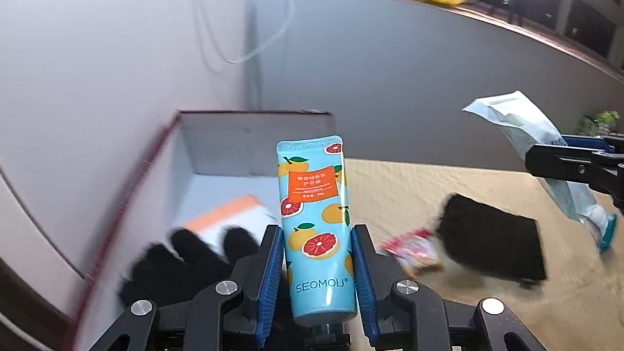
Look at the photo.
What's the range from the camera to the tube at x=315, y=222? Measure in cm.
12.0 cm

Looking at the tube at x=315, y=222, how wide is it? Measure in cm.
2.9 cm

